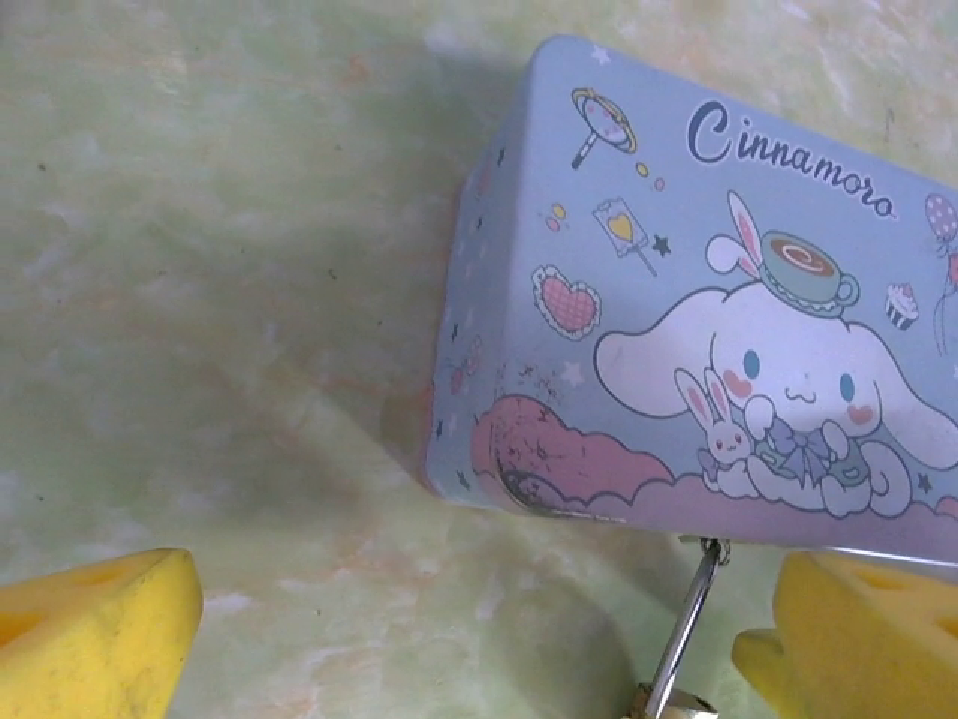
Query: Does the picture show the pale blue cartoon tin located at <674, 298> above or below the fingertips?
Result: above
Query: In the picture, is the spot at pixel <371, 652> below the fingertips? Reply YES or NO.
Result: YES
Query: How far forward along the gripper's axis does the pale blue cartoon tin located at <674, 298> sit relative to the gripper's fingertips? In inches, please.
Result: approximately 2.9 inches
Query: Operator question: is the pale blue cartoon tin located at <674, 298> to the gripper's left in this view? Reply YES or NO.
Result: NO
